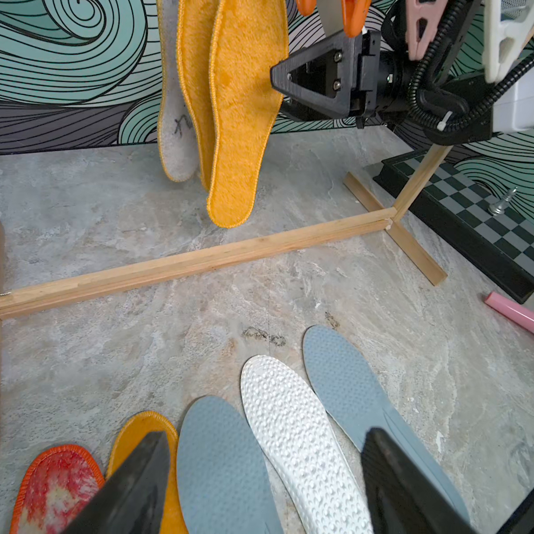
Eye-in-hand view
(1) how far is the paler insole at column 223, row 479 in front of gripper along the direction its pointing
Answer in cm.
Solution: Around 10.6 cm to go.
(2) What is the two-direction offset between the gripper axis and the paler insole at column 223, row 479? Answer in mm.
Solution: It's 38 mm to the left and 201 mm down in the gripper's frame.
